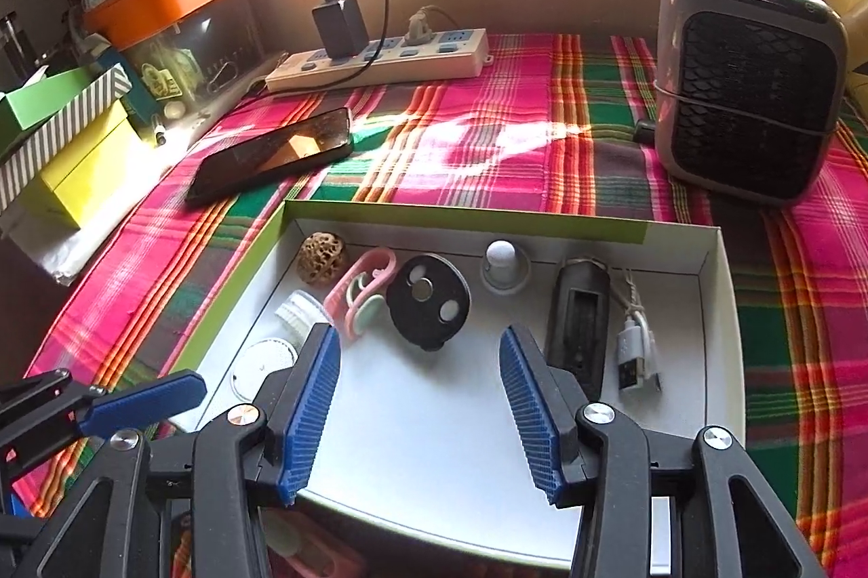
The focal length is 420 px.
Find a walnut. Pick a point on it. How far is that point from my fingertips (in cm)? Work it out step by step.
Where the fingertips would meet: pixel (419, 344), depth ≈ 12.9 cm
Walnut: pixel (323, 253), depth ≈ 21.9 cm
Ahead = object depth - fingertip depth = 21.9 - 12.9 = 9.0 cm
Right of the fingertips ≈ -5.0 cm
Down from the fingertips ≈ -2.4 cm
Distance = √(ahead² + right² + down²) = √(9.0² + (-5.0)² + (-2.4)²) = 10.6 cm
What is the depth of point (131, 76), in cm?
51.4
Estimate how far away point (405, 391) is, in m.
0.180
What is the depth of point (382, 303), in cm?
21.5
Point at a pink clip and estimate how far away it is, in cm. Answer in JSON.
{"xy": [379, 261], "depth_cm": 22.1}
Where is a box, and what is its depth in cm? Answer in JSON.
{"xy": [420, 455], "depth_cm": 15.7}
